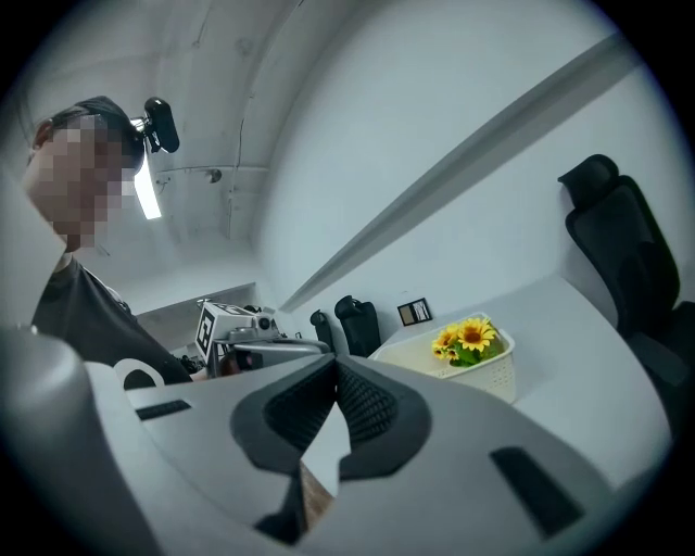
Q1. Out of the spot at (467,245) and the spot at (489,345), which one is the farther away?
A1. The spot at (467,245).

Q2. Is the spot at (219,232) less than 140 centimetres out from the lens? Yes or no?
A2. No.

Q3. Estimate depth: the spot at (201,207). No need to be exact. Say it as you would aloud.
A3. One hundred eighty-six centimetres.

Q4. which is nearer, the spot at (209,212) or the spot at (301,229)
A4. The spot at (301,229).

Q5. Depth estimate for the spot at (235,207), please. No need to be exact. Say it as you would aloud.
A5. Two hundred six centimetres.

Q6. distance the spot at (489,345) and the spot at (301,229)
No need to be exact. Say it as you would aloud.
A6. One hundred fifty-five centimetres.

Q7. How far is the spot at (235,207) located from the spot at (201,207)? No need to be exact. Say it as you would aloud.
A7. Fifty-three centimetres.

